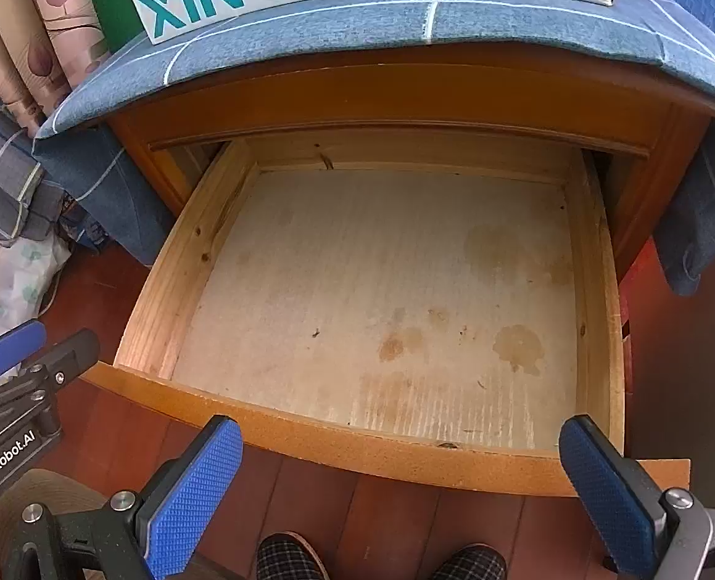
Query: For this image, determine the depth of point column 648, row 389.
Result: 322 millimetres
Query: Can you tell if point column 707, row 330 is more than 90 millimetres away from the camera? Reply YES or NO.
Result: YES
Query: What distance separates point column 289, row 90 from the camera?
Result: 209 millimetres
Query: Depth to point column 141, row 483, please.
Result: 526 millimetres
